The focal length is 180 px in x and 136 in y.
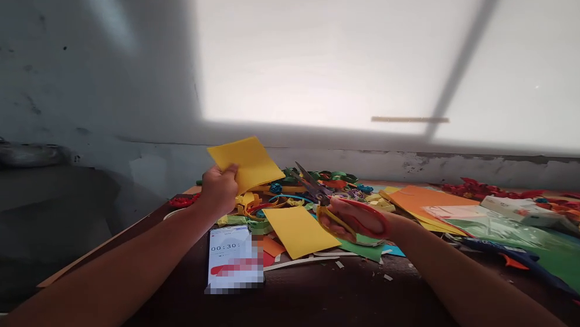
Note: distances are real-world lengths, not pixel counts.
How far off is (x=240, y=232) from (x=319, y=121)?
1.943ft

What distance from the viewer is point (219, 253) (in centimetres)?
28.0

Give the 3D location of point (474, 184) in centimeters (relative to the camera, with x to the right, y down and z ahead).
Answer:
(67.9, 10.3, 65.8)

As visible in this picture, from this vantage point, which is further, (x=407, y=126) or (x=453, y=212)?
(x=407, y=126)

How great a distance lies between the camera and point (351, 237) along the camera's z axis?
0.273m

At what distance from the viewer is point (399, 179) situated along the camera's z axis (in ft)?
2.807

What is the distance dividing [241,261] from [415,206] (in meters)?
0.479

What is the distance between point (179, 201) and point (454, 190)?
3.039ft

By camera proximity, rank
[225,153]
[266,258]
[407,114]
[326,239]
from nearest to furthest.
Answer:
[266,258], [326,239], [225,153], [407,114]

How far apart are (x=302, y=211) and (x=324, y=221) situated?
0.099m

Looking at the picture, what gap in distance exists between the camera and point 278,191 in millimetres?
524

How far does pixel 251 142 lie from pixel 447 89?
76.9 centimetres

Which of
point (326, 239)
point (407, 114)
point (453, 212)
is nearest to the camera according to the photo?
point (326, 239)

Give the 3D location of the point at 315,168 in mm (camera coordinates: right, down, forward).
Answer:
(119, 31, 856)

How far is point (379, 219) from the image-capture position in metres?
0.252

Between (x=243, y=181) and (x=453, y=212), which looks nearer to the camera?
(x=243, y=181)

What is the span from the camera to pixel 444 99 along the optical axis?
2.285ft

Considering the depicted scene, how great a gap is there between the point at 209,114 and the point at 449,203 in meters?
0.896

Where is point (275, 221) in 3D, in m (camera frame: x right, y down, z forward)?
(-0.030, 0.153, 0.353)

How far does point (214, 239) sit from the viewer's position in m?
0.313

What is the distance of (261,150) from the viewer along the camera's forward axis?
0.381 metres

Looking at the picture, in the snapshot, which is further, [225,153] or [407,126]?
[407,126]

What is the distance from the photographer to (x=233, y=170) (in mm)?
356
